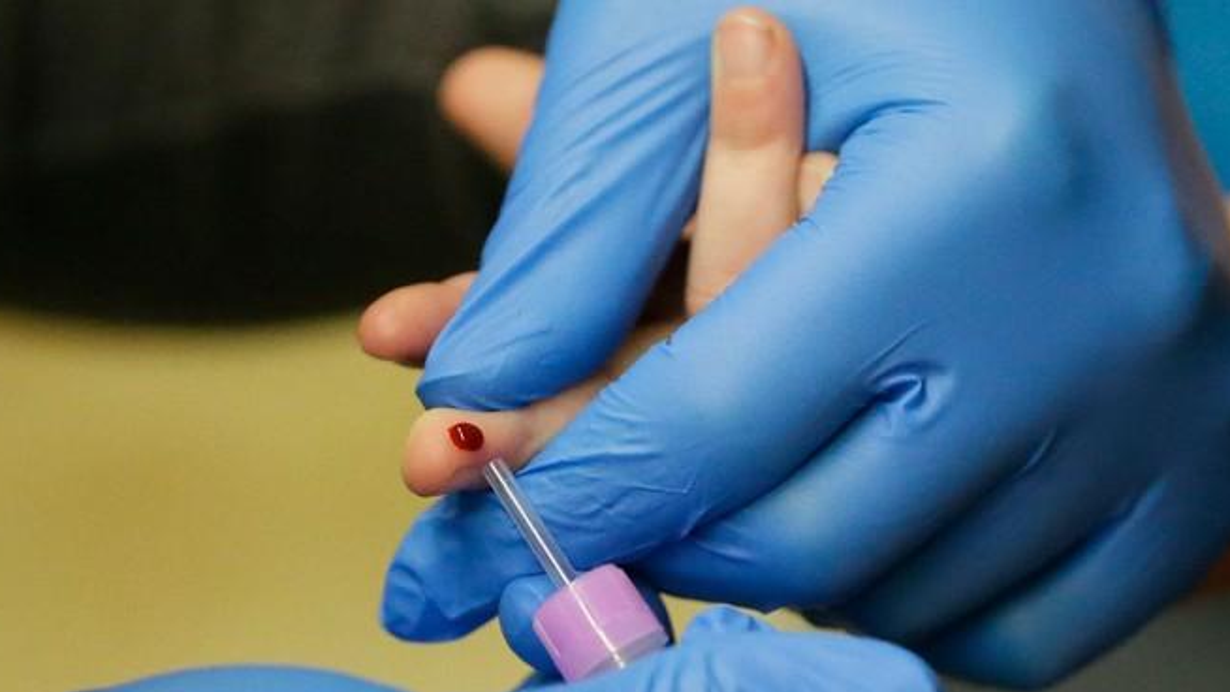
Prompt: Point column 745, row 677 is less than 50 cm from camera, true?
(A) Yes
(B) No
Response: (A)

